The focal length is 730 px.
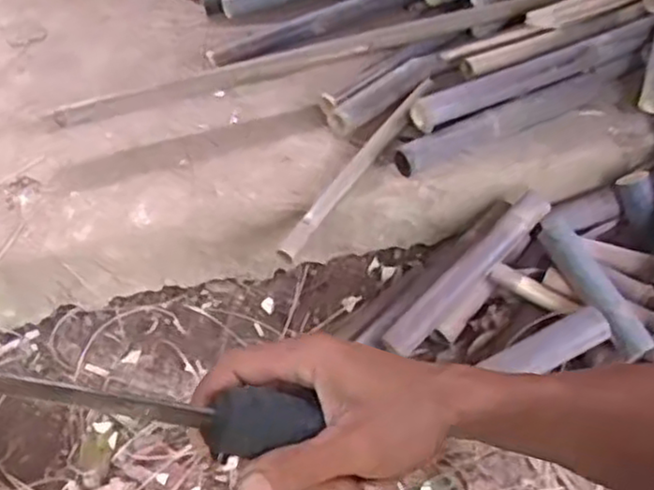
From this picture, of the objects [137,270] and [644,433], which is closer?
[644,433]

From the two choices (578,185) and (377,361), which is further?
(578,185)

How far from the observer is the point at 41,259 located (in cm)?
159.6

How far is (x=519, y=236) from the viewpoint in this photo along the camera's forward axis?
1.67 meters

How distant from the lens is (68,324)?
5.522 ft

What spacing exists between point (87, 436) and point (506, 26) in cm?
150.4

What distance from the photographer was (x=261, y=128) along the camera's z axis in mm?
1842

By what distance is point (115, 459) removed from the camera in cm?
154.1

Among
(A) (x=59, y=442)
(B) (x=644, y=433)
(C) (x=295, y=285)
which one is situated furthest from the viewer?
(C) (x=295, y=285)

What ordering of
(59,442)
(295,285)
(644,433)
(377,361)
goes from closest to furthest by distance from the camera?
1. (377,361)
2. (644,433)
3. (59,442)
4. (295,285)

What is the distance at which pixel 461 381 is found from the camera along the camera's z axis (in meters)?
0.40

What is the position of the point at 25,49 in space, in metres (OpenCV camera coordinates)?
(-0.827, -0.538, 1.991)

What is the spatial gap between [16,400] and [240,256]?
1.945 ft

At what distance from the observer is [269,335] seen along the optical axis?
5.626ft

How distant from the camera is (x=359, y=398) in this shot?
372 millimetres

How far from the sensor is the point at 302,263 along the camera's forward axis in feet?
5.83

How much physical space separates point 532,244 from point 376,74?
611 millimetres

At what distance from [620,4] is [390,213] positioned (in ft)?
3.14

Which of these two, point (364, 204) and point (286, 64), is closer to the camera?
point (364, 204)

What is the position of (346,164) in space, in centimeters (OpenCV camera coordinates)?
(4.6, -19.3, 174.1)

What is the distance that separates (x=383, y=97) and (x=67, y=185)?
0.81 m

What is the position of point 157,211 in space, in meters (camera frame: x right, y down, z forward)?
(-0.381, -0.076, 1.634)

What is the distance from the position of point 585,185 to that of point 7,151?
4.639 feet
